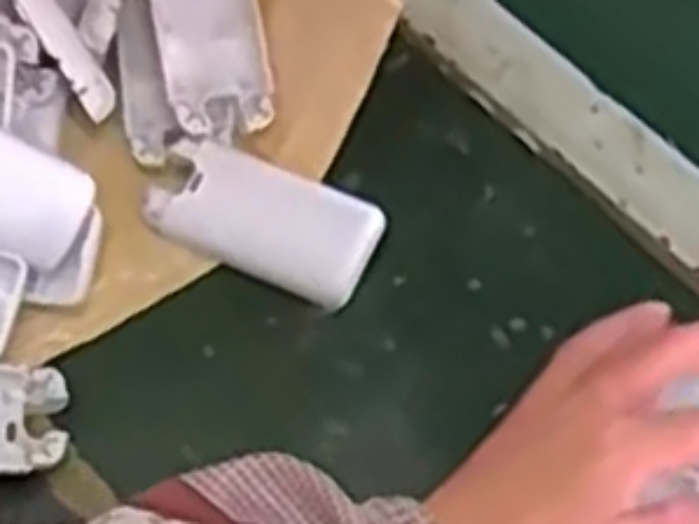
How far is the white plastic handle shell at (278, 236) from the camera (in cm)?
59.4
